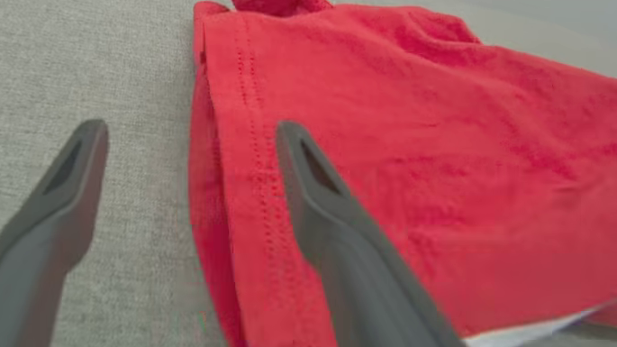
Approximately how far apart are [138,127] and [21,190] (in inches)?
2.11

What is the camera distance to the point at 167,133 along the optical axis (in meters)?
0.18

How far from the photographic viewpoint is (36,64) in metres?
0.18

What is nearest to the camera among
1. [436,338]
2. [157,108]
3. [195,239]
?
[436,338]

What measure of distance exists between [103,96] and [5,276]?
137 millimetres

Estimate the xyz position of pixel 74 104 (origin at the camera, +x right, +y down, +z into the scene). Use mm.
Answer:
(-99, -28, 171)

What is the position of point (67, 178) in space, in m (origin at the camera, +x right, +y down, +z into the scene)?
(-0.046, 0.002, 0.078)

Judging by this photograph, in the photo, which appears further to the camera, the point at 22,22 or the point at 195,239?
the point at 22,22

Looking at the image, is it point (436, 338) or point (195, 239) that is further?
point (195, 239)

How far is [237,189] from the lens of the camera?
0.15 metres

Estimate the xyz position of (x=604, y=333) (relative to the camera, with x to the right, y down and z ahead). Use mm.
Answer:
(117, 63, 215)

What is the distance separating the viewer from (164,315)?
0.14m

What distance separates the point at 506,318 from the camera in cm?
17.0

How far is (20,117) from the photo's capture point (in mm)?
157

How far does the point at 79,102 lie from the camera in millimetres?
173

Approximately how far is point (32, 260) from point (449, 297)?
0.14 meters

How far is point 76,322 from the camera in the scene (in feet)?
0.42

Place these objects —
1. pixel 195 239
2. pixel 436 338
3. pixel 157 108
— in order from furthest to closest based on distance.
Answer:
pixel 157 108 > pixel 195 239 > pixel 436 338

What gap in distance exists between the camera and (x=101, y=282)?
0.448 feet

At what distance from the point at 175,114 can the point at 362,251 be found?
13.8cm

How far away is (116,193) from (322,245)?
10.3 cm

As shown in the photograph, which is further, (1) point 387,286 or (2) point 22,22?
(2) point 22,22

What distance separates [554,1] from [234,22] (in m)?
0.80
